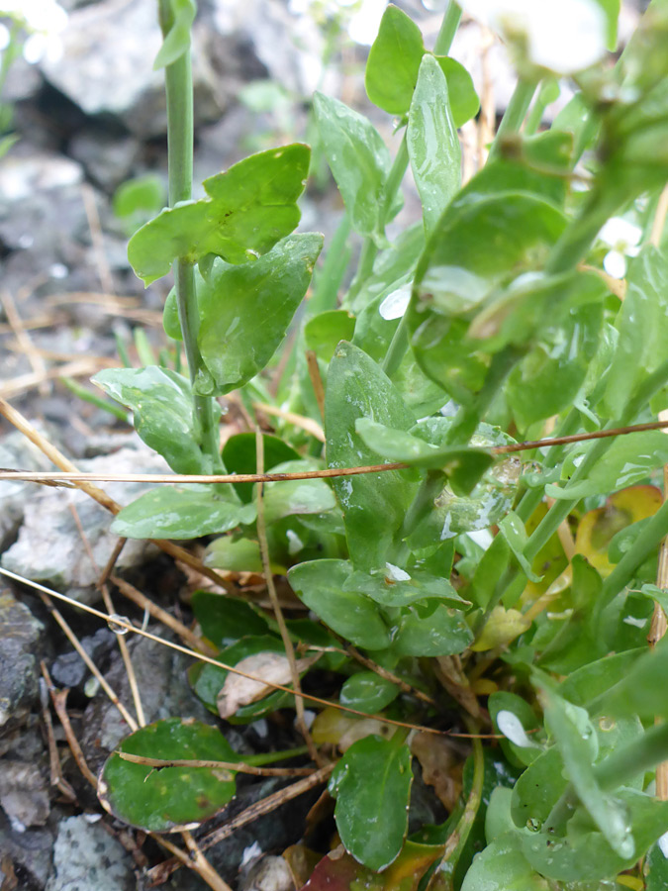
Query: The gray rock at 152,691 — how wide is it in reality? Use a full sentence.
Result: The physical width of the gray rock at 152,691 comes out to 2.9 centimeters.
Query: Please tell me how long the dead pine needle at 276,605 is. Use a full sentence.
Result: End to end, the dead pine needle at 276,605 spans about 6.9 centimeters.
